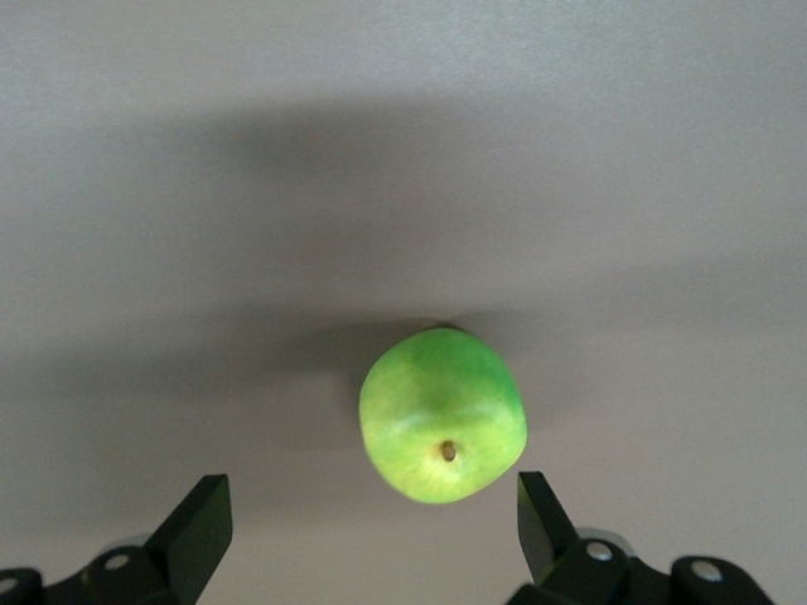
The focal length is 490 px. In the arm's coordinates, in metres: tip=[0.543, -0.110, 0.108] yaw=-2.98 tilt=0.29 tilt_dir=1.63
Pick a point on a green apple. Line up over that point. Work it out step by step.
Green apple: at (441, 410)
Spot straight below the gripper: (386, 368)
Offset right in the image ≈ 0.026 m
Offset up in the image ≈ -0.009 m
Image right, in the arm's axes = (cos(yaw), sin(yaw)) = (cos(-2.98), sin(-2.98)) = (-0.987, -0.161)
Image up, in the arm's axes = (-sin(yaw), cos(yaw)) = (0.161, -0.987)
Move = offset right × image right + offset up × image up = 0.026 × (-0.987, -0.161) + (-0.009) × (0.161, -0.987) = (-0.027, 0.005) m
Target = tip + move = (0.543, -0.110) + (-0.027, 0.005) = (0.516, -0.105) m
Length of the move = √((-0.027)² + 0.005²) = 0.027 m
Lined up before moving (within 0.02 m)? 0.027 ≥ 0.02, so no
